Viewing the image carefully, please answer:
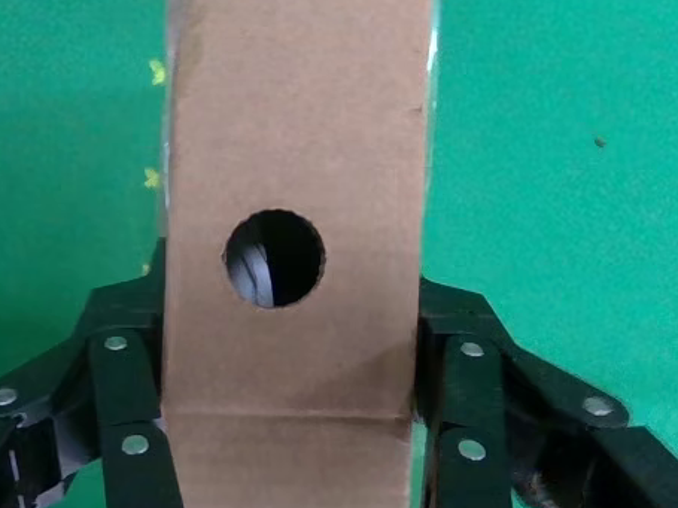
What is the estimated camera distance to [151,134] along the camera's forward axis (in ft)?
1.188

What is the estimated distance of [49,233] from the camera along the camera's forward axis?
1.153 ft

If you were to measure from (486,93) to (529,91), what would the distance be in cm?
2.7

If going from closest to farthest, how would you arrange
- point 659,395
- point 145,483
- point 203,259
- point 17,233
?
point 145,483, point 203,259, point 17,233, point 659,395

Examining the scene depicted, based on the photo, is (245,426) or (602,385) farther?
(602,385)

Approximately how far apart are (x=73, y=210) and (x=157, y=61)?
9.8 centimetres

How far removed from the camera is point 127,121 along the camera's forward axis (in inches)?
14.13

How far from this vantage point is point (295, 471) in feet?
0.414

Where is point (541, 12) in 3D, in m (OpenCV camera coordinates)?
(0.120, -0.146, 0.411)

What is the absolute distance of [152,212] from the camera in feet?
1.191

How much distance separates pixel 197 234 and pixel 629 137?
0.370 meters

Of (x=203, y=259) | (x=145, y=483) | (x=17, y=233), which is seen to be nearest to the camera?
(x=145, y=483)

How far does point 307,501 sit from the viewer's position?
0.126 meters

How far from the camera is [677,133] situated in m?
0.431

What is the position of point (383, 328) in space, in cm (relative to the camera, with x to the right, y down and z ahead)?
(0.8, 1.4, 12.9)

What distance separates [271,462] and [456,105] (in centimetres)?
31.5

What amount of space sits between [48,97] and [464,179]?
0.814ft

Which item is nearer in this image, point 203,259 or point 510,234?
point 203,259

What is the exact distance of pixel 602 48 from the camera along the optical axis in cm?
42.0

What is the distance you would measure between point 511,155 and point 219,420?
32.5cm

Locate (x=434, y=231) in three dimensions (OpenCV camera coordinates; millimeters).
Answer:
(55, -13, 401)

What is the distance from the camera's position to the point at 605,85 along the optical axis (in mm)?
421

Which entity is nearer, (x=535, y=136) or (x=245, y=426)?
(x=245, y=426)
